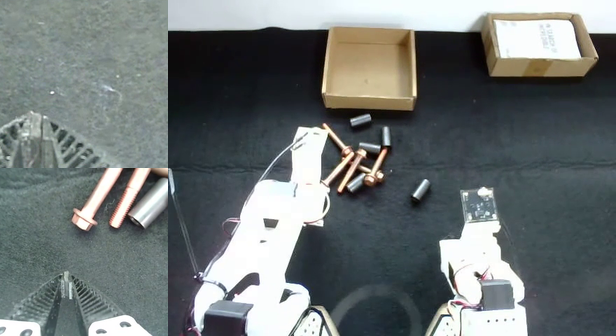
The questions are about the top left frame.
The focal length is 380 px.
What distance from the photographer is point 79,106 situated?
5.60 inches

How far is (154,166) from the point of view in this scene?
5.55 inches

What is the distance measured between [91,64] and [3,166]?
56 mm

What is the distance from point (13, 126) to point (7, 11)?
0.161 feet

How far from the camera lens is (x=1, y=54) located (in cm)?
14.3

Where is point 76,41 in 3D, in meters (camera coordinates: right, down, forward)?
(-0.003, -0.016, 0.144)

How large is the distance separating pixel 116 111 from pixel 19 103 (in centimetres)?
3.6

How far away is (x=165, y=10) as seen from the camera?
14.5cm

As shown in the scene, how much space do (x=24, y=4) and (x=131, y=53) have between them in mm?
45

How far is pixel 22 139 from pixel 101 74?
0.044 metres

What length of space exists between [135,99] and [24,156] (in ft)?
0.160

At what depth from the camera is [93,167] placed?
10.2 centimetres

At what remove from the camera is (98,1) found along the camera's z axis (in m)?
0.146

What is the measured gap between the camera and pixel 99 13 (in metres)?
0.145

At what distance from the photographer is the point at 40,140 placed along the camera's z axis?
0.116m

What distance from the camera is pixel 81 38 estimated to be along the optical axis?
14.4cm

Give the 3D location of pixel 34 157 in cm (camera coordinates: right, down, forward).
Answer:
(-1.5, 2.2, 11.7)

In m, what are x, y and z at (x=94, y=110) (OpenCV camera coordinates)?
(0.004, 0.010, 0.142)
